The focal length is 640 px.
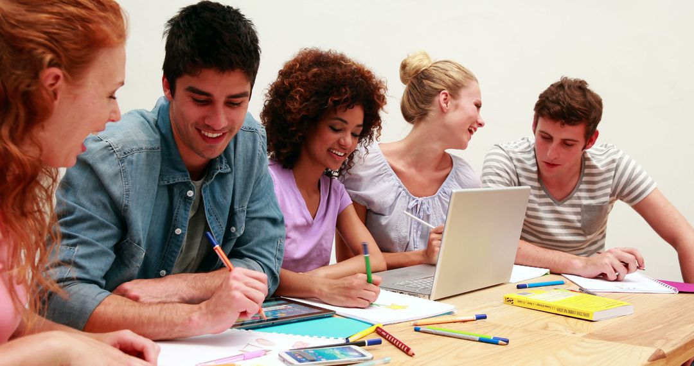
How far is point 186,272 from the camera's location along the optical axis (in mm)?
1526

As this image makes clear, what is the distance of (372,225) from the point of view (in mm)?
2359

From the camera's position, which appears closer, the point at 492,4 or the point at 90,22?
the point at 90,22

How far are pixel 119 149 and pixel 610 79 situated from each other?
3111 millimetres

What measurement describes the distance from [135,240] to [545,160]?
5.16 feet

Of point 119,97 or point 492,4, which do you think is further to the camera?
point 492,4

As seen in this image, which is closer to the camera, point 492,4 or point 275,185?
point 275,185

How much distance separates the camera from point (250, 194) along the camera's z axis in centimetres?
157

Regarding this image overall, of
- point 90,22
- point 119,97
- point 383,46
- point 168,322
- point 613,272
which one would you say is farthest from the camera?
point 383,46

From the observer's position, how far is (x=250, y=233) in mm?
1569

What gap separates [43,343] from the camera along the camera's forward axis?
812 millimetres

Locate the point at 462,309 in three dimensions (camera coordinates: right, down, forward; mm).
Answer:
(271, 297, 1506)

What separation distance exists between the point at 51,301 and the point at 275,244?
0.55m

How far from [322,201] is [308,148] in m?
0.18

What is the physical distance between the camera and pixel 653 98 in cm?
362

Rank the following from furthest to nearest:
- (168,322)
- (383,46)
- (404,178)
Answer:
(383,46)
(404,178)
(168,322)

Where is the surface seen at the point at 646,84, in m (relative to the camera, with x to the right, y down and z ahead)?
(1.69, -0.56, 3.62)

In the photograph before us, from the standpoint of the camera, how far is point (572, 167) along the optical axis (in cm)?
242

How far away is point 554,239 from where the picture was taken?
241cm

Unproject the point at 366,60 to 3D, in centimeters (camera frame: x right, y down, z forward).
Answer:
(11, -68, 358)

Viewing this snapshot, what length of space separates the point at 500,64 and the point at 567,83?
139cm

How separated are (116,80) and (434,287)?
2.94 ft

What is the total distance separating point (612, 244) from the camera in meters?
3.73
